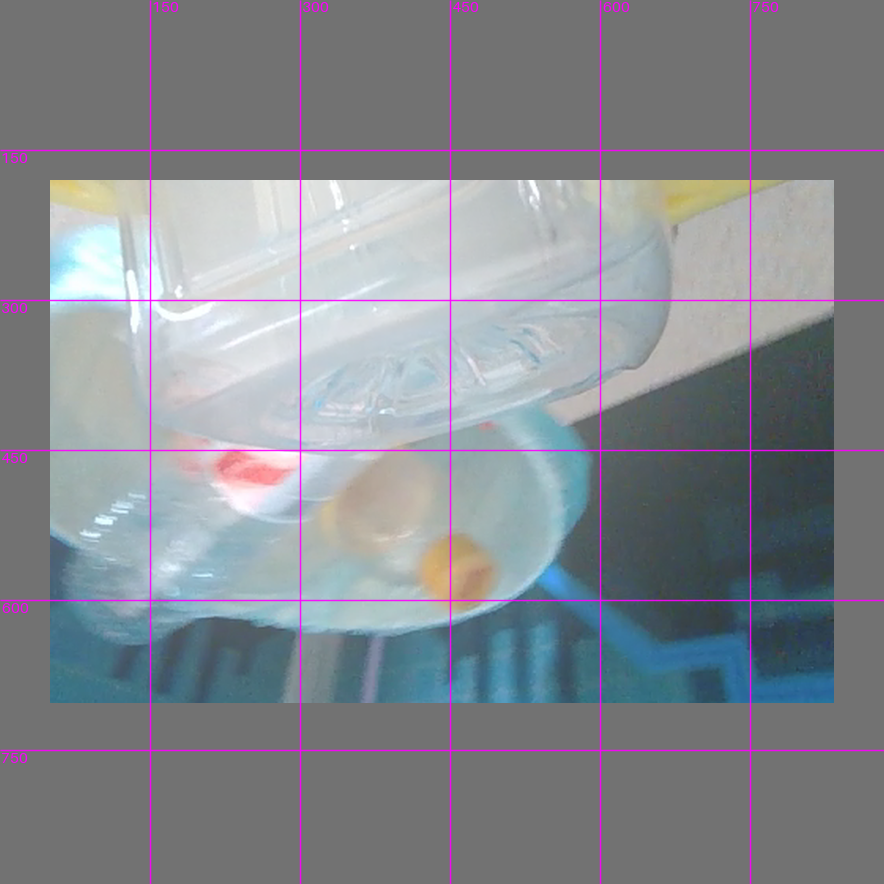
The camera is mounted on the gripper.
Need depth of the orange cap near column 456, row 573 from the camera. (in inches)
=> Along the camera's viewing axis, the orange cap near column 456, row 573 is 10.2 inches out.
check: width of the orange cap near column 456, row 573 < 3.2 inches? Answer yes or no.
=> yes
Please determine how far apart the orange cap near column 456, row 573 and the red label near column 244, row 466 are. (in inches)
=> The 3D distance between the orange cap near column 456, row 573 and the red label near column 244, row 466 comes to 3.9 inches.
